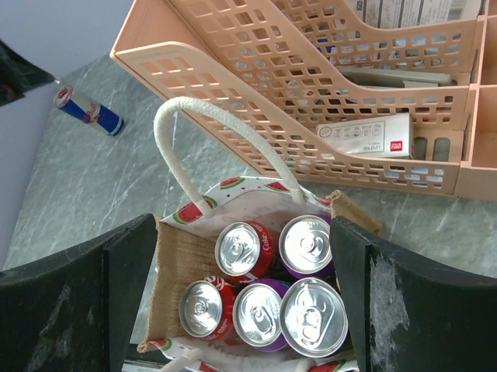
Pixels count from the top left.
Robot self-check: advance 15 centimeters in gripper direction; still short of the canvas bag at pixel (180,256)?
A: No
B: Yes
A: No
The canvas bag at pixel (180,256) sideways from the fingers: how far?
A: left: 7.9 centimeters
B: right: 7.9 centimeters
A: left: 7.9 centimeters
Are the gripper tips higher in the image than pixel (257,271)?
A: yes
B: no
A: yes
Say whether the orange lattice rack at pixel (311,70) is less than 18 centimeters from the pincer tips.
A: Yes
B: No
B: No
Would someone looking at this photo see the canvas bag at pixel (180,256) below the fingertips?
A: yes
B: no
A: yes
